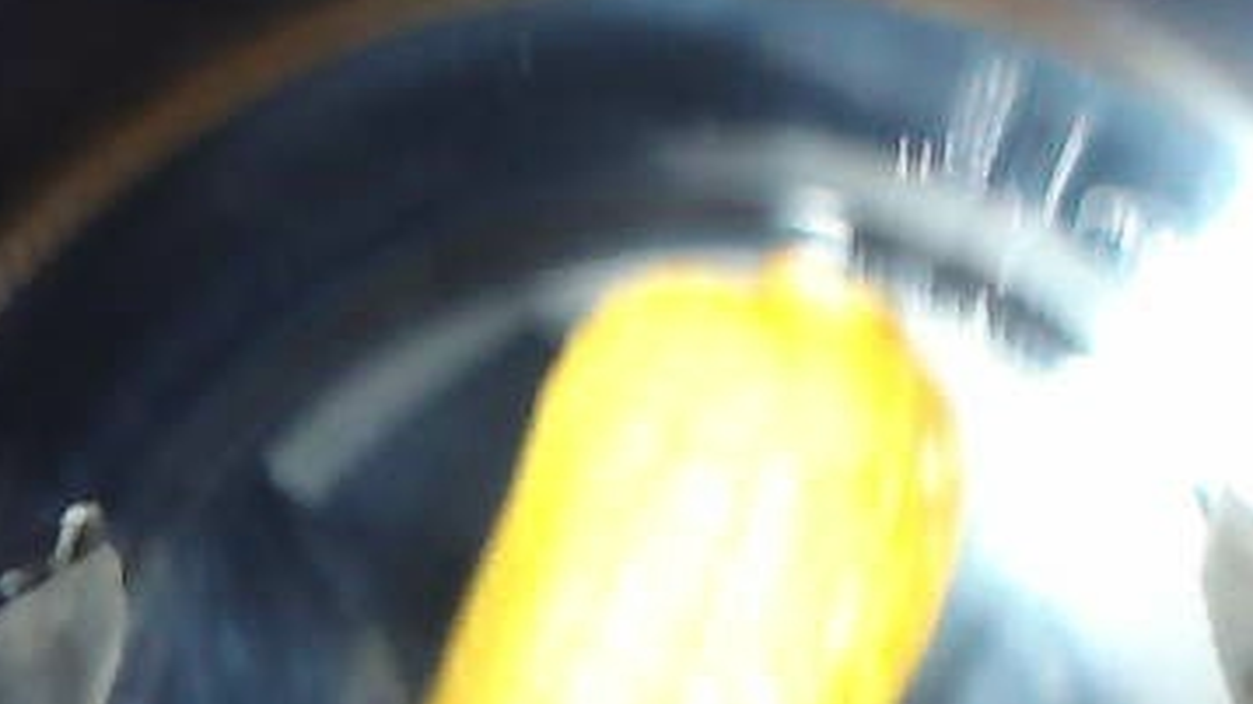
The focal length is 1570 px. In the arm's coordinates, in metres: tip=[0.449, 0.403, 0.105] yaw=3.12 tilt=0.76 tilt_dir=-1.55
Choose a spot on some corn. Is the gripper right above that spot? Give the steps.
Corn: at (701, 642)
Going straight down, the gripper lands at: (674, 555)
Error right in the image ≈ 0.002 m
Error up in the image ≈ -0.009 m
Image right, in the arm's axes = (cos(yaw), sin(yaw)) = (cos(3.12), sin(3.12)) = (-1.000, 0.022)
Image up, in the arm's axes = (-sin(yaw), cos(yaw)) = (-0.022, -1.000)
Move = error right × image right + error up × image up = 0.002 × (-1.000, 0.022) + (-0.009) × (-0.022, -1.000) = (-0.002, 0.009) m
New position = tip + move = (0.449, 0.403) + (-0.002, 0.009) = (0.447, 0.412) m
Length of the move = √((-0.002)² + 0.009²) = 0.009 m
Lined up (within 0.02 m)? 0.009 < 0.02, so yes
